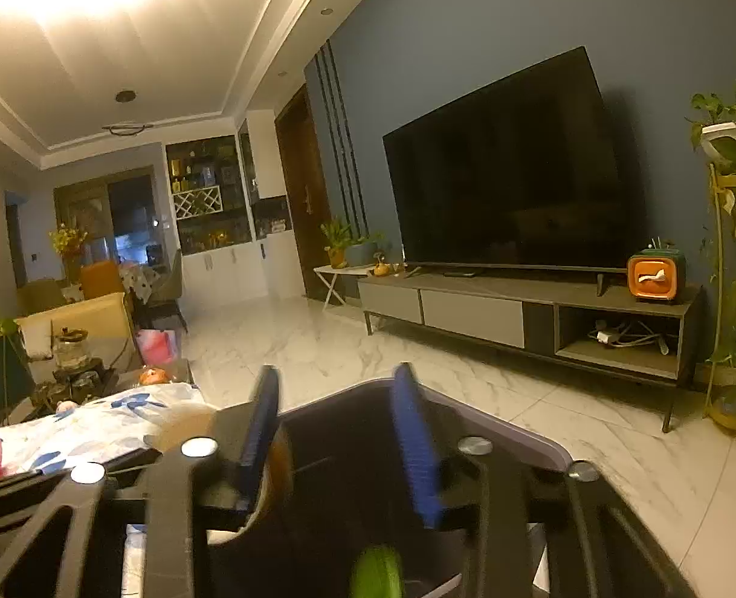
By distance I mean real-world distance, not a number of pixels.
(1) How far would I have to move to get from the spot at pixel [465, 207] to the spot at pixel [545, 422] in a straight line? Tell me briefly.
Solution: Straight line: 1.09 m.
(2) Is the spot at pixel [545, 422] at less than 0.7 m from the camera?
Solution: no
(3) What is the distance between the spot at pixel [274, 276] and the spot at pixel [220, 281], measured point to point? Tell me briefly.
Solution: Close to 0.80 m.
(4) For the spot at pixel [220, 281] and the spot at pixel [284, 425], whose distance to the camera is larger? Answer in a sentence.
Solution: The spot at pixel [220, 281] is more distant.
